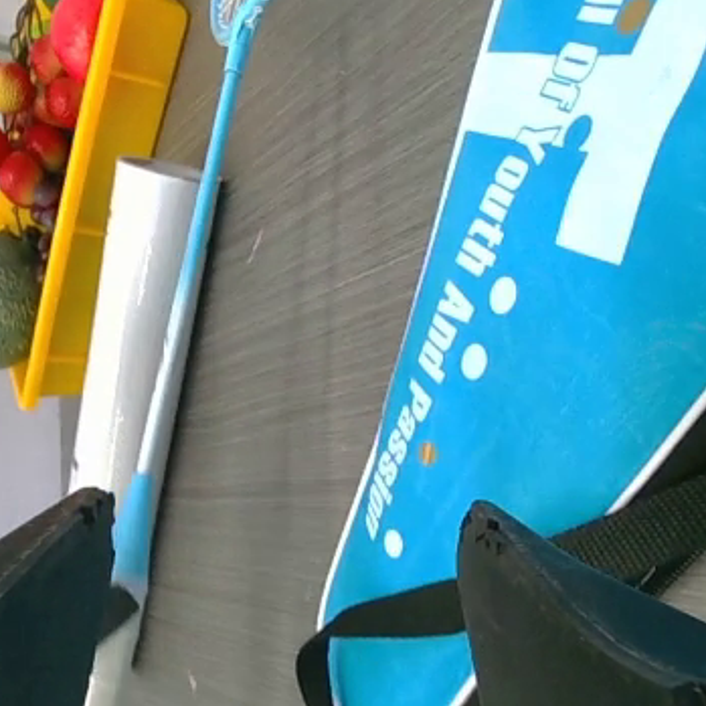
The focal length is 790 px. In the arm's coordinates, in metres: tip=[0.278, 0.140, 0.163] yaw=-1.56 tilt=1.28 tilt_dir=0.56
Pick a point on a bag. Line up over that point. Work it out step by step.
Bag: pixel (682, 247)
Spot straight below the gripper: (652, 507)
Error right in the image ≈ 0.011 m
Error up in the image ≈ 0.066 m
Image right, in the arm's axes = (cos(yaw), sin(yaw)) = (cos(-1.56), sin(-1.56)) = (0.011, -1.000)
Image up, in the arm's axes = (-sin(yaw), cos(yaw)) = (1.000, 0.011)
Move = error right × image right + error up × image up = 0.011 × (0.011, -1.000) + 0.066 × (1.000, 0.011) = (0.066, -0.010) m
New position = tip + move = (0.278, 0.140) + (0.066, -0.010) = (0.344, 0.130) m
Distance to move = √(0.066² + (-0.010)²) = 0.067 m
Lined up before the move (within 0.02 m)? 0.067 ≥ 0.02, so no
